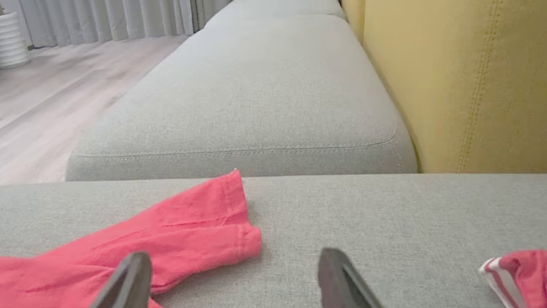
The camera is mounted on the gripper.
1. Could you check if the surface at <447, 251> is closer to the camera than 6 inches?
no
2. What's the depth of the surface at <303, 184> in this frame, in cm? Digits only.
43.0
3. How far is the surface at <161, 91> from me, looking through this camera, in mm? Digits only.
811
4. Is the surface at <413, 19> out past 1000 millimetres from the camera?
no
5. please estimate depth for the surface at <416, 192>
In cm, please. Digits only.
39.7
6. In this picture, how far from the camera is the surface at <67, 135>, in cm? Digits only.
171.7
